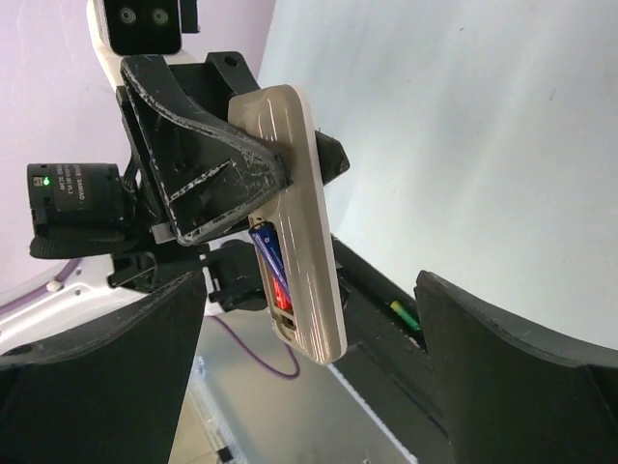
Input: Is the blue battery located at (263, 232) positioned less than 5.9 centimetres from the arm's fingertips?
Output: yep
